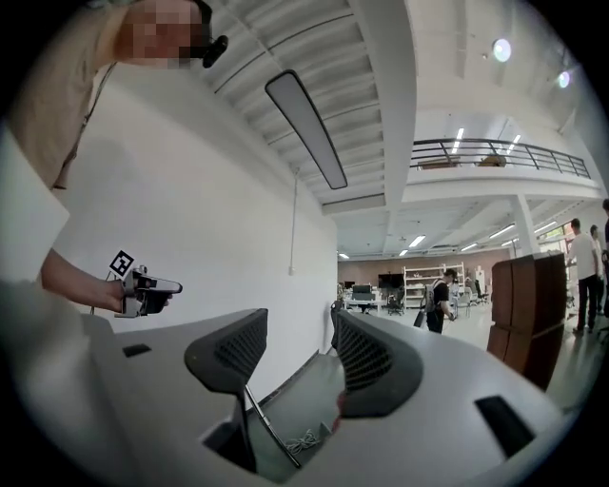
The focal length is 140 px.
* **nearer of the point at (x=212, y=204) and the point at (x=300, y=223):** The point at (x=212, y=204)
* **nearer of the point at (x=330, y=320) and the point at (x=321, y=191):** The point at (x=321, y=191)
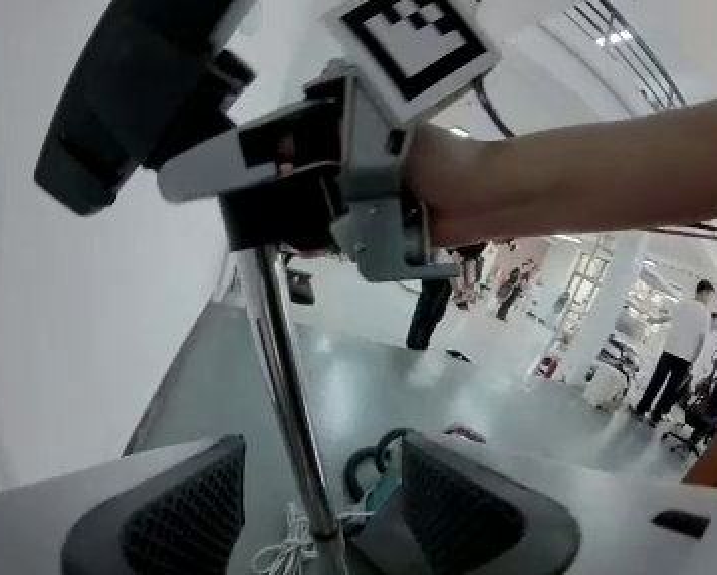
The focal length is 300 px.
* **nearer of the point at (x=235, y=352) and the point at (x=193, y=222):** The point at (x=193, y=222)
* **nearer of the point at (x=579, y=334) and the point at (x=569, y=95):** The point at (x=569, y=95)
